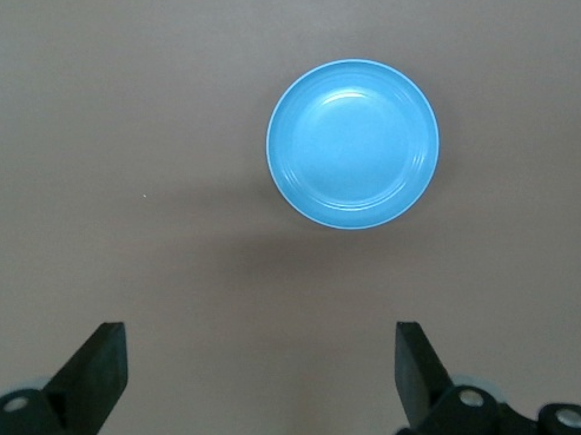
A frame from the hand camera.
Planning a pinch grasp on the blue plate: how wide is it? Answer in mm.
~196mm

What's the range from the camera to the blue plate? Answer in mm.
~541mm

